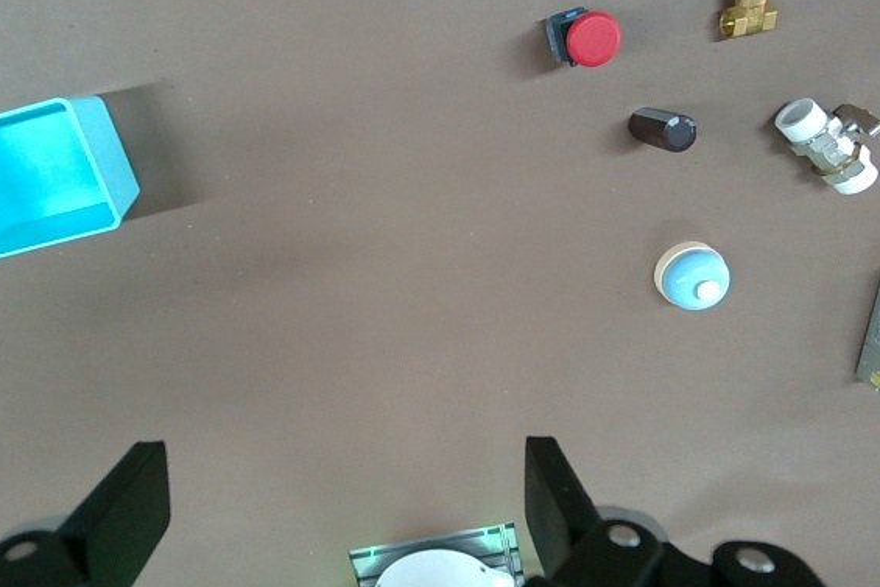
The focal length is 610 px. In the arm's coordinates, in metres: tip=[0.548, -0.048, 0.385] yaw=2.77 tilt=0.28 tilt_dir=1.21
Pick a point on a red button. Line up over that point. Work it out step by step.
Red button: pixel (595, 35)
Where the gripper would land: (373, 136)
Offset right in the picture ≈ 0.163 m
Offset up in the picture ≈ 0.087 m
Picture right, in the arm's axes = (cos(yaw), sin(yaw)) = (cos(2.77), sin(2.77)) = (-0.932, 0.363)
Picture up, in the arm's axes = (-sin(yaw), cos(yaw)) = (-0.363, -0.932)
Move = offset right × picture right + offset up × picture up = 0.163 × (-0.932, 0.363) + 0.087 × (-0.363, -0.932) = (-0.183, -0.022) m
New position = tip + move = (0.548, -0.048) + (-0.183, -0.022) = (0.365, -0.070) m
Distance to move = √((-0.183)² + (-0.022)²) = 0.184 m
Lined up before moving (within 0.02 m)? 0.184 ≥ 0.02, so no
